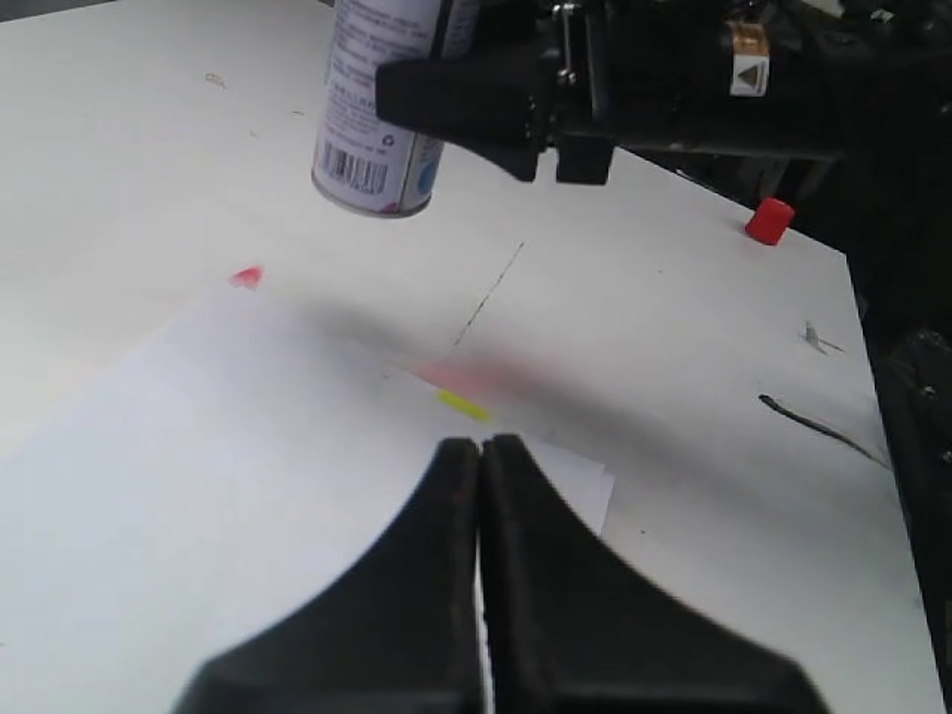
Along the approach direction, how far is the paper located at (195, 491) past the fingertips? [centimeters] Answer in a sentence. The axial distance from the jaws to the paper located at (195, 491) is 14.8 centimeters.
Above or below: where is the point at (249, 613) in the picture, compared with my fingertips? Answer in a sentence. The point at (249, 613) appears below the fingertips in the picture.
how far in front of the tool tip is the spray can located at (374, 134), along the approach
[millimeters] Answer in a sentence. For the fingertips to be even with the spray can located at (374, 134), the arm must advance 182 millimeters.
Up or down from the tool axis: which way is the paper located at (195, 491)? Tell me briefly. The gripper should go down.
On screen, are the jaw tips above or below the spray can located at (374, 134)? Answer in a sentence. The jaw tips appear below the spray can located at (374, 134) in the frame.
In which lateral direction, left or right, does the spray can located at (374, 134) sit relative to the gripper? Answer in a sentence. To line up with the spray can located at (374, 134), the gripper must shift left.
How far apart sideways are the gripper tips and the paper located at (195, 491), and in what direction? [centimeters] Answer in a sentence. The left/right gap between the gripper fingers and the paper located at (195, 491) measures 11.1 centimeters to the left.
